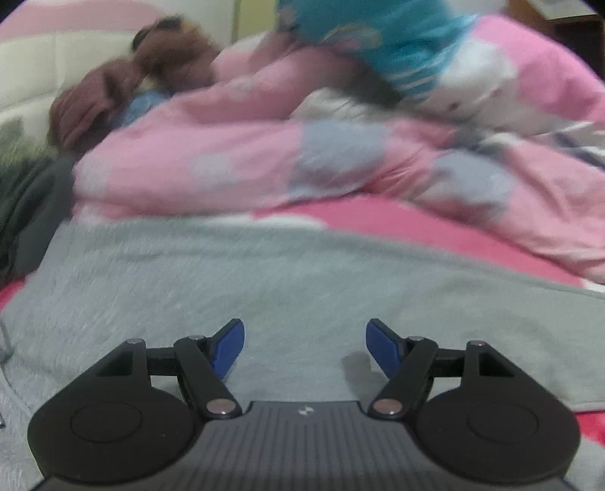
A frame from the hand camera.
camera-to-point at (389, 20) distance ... 0.40 m
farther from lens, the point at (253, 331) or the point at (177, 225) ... the point at (177, 225)
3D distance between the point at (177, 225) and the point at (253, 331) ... 0.15 m
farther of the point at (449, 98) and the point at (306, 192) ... the point at (449, 98)
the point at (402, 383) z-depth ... 0.07 m
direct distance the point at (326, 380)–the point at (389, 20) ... 0.61 m
